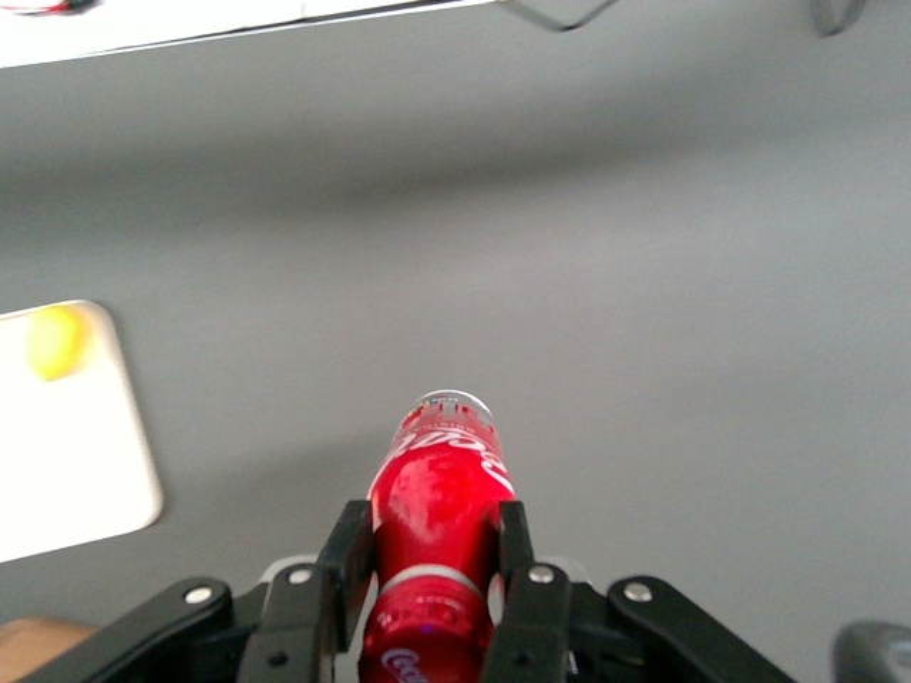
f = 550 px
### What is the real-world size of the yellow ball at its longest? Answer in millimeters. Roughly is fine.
77

